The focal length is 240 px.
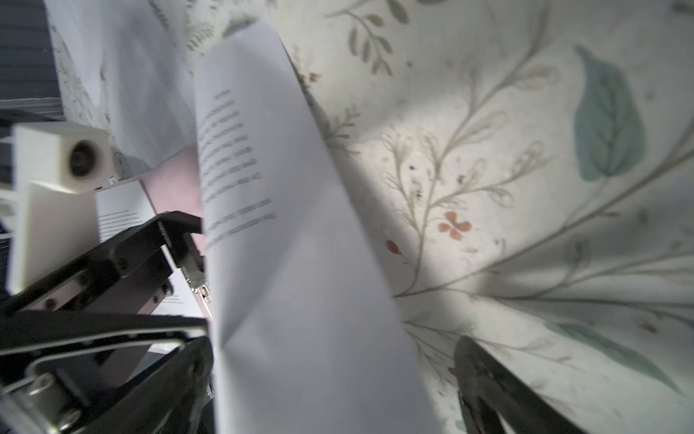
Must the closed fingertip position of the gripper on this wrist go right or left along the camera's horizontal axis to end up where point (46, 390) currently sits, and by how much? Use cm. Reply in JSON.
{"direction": "left", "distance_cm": 12.1}

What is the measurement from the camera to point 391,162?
11.0 centimetres

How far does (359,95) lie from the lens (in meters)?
0.108

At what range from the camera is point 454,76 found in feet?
0.276

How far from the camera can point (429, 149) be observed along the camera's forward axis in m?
0.098

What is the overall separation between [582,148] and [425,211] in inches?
2.03

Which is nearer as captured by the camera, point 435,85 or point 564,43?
point 564,43

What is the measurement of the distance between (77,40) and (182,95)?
0.299 meters

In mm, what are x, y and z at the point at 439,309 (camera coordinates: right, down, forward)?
(52, 46, 121)

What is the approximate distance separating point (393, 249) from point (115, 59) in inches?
14.38

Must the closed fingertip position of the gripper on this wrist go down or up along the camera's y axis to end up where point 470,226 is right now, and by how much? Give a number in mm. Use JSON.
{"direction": "up", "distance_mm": 45}

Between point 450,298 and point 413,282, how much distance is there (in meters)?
0.018

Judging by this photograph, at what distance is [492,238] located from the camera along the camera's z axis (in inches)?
3.72

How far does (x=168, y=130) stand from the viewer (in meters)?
0.251

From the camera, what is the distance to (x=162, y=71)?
21.6 centimetres

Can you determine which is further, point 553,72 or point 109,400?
point 109,400

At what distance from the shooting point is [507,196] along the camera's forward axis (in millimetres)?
87

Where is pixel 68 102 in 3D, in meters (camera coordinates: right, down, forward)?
(-0.588, -0.227, 0.537)

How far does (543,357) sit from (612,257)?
0.048 metres

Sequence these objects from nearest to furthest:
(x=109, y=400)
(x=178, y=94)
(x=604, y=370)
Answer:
(x=604, y=370), (x=109, y=400), (x=178, y=94)

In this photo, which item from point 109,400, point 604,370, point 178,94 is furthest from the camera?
point 178,94

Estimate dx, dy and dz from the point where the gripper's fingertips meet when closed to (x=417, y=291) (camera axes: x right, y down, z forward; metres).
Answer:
(0.044, -0.011, 0.032)

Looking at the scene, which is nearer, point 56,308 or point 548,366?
point 548,366

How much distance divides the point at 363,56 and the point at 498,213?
7.9cm

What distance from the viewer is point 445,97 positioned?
0.088 m

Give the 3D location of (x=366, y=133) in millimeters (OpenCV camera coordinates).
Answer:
(15, -34, 113)

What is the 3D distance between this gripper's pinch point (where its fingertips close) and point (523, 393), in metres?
0.060
